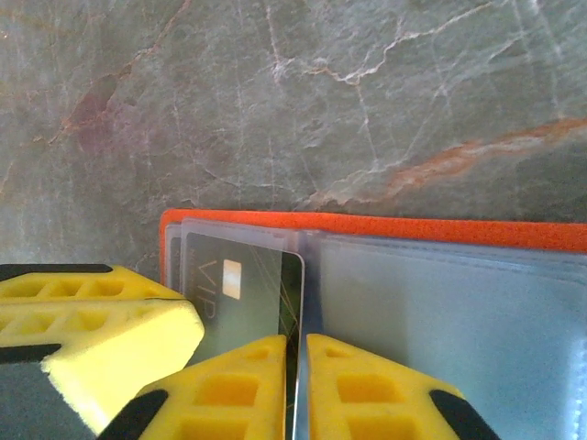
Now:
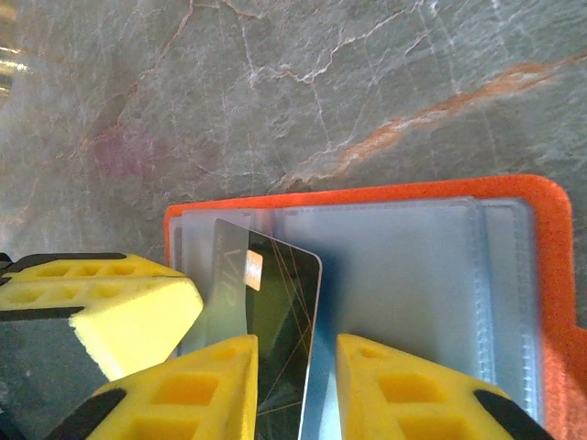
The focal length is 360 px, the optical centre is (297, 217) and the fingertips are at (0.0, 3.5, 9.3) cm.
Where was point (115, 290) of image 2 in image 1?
[99, 318]
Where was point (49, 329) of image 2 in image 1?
[16, 375]
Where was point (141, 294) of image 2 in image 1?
[131, 325]
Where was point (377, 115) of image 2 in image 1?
[443, 134]
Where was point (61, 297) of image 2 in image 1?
[33, 329]
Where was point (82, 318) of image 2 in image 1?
[58, 361]
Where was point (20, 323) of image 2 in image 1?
out of view
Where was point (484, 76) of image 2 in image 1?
out of view
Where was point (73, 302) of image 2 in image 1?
[48, 336]
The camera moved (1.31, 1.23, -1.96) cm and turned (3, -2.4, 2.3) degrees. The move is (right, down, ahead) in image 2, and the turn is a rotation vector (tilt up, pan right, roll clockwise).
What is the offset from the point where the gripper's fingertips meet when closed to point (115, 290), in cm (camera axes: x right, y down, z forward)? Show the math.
In image 1: (99, 318)
Lens distortion: small
Without the rotation = (99, 318) rotated by (-3, 2.4, -2.3) degrees = (120, 344)
Shift in y = 344 - 290 = 54 px
Pixels from centre = 344 - 217 = 127 px
Depth = (focal length * move down - pixels from centre * move ahead) / shift = (360 * 1.23 - 127 * (-1.96)) / 54 = (442.8 - (-248.92)) / 54 = 691.72 / 54 = 12.8 cm
Right of the camera = (x - centre x) * depth / focal length = (115 - 297) * 12.8 / 360 = -6.5 cm
Down from the camera = (y - centre y) * depth / focal length = (290 - 217) * 12.8 / 360 = 2.6 cm
From the fingertips = (right, down, depth) - fingertips = (-6.5, 2.6, 12.8) - (0.0, 3.5, 9.3) = (-6.5, -0.9, 3.5) cm
Between the fingers? no
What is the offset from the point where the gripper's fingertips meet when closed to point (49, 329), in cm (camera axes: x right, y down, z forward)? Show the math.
In image 1: (16, 375)
Lens distortion: small
Without the rotation = (16, 375) rotated by (-3, 2.4, -2.3) degrees = (40, 404)
Shift in y = 404 - 329 = 75 px
Pixels from centre = 404 - 217 = 187 px
Depth = (focal length * move down - pixels from centre * move ahead) / shift = (360 * 1.23 - 187 * (-1.96)) / 75 = (442.8 - (-366.52)) / 75 = 809.32 / 75 = 10.8 cm
Right of the camera = (x - centre x) * depth / focal length = (49 - 297) * 10.8 / 360 = -7.4 cm
Down from the camera = (y - centre y) * depth / focal length = (329 - 217) * 10.8 / 360 = 3.4 cm
From the fingertips = (right, down, depth) - fingertips = (-7.4, 3.4, 10.8) - (0.0, 3.5, 9.3) = (-7.4, -0.1, 1.5) cm
Between the fingers? no
